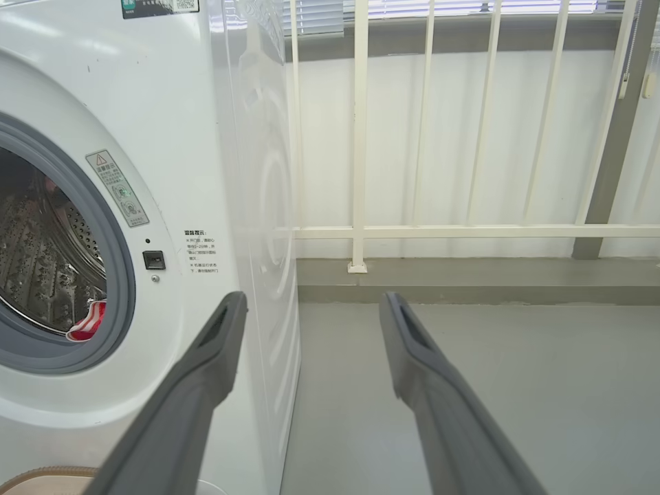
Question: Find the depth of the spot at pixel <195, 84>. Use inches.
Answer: From where the picture was taken, the spot at pixel <195, 84> is about 11.6 inches away.

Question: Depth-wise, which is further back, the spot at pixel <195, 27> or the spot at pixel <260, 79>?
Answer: Ranking the spot at pixel <195, 27> and the spot at pixel <260, 79> by depth, the farther comes out as the spot at pixel <260, 79>.

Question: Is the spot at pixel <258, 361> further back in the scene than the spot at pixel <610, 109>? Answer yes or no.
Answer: no

